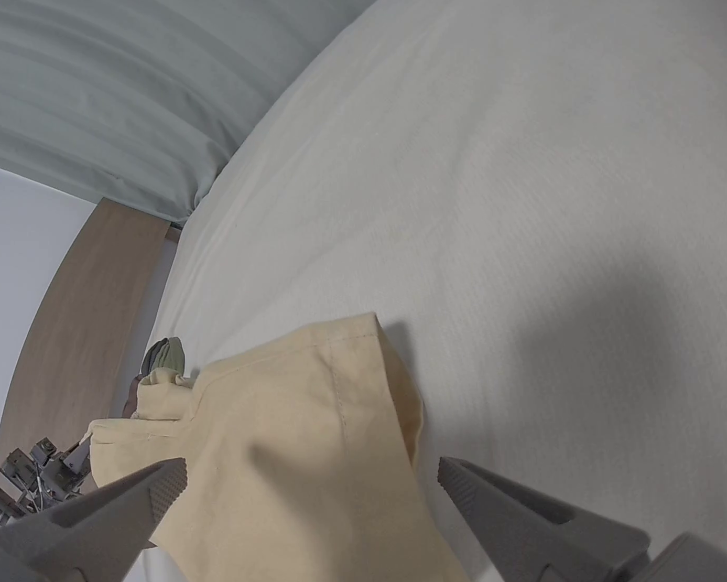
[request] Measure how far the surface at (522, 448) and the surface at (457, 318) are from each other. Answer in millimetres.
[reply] 66 millimetres
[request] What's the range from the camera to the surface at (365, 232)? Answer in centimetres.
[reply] 21.1 centimetres
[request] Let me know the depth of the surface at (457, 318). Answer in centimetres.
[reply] 13.5 centimetres
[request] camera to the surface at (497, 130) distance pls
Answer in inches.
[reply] 6.4 inches
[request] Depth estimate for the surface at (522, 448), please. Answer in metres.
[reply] 0.092 metres
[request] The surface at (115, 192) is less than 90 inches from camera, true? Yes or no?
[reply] yes
